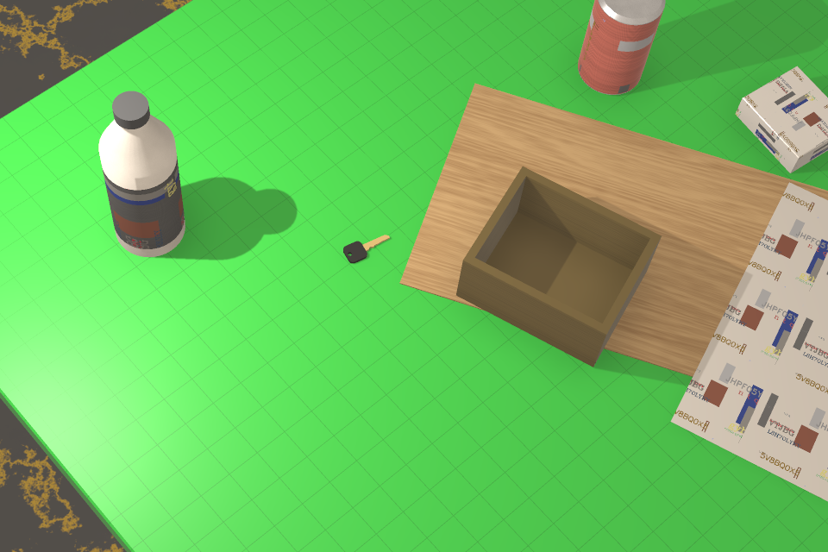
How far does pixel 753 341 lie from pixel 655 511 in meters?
0.199

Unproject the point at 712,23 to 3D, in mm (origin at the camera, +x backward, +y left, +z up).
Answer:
(-1592, -315, 266)

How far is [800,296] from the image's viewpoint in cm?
143.8

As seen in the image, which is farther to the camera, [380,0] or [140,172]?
[380,0]

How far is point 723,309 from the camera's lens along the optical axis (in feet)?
4.677

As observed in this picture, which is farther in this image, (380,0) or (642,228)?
(380,0)

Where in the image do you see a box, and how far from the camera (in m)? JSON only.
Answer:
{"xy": [788, 118], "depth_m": 1.503}

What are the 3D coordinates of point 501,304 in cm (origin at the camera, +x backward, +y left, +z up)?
(-138.2, -8.0, -2.6)

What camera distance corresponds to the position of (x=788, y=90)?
1519mm

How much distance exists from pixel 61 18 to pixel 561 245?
4.869 feet

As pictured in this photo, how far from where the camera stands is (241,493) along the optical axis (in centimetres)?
130.6

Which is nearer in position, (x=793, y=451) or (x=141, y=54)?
(x=793, y=451)

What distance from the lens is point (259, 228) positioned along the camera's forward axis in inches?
56.45

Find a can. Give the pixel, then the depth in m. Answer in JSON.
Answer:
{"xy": [618, 43], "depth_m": 1.461}

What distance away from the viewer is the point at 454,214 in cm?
145.5

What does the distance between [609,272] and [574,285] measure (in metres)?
0.037

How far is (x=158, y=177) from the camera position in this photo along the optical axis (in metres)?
1.302

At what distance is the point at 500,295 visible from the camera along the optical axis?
4.493 feet

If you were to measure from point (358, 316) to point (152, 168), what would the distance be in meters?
0.240
